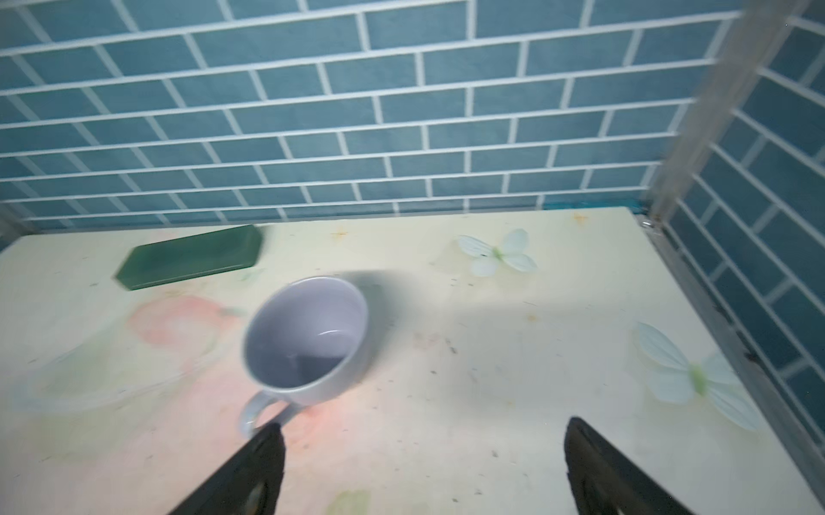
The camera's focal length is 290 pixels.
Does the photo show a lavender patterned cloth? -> No.
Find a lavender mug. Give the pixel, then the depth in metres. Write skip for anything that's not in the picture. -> (307,339), 0.329 meters
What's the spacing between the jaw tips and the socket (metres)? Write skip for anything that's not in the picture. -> skip
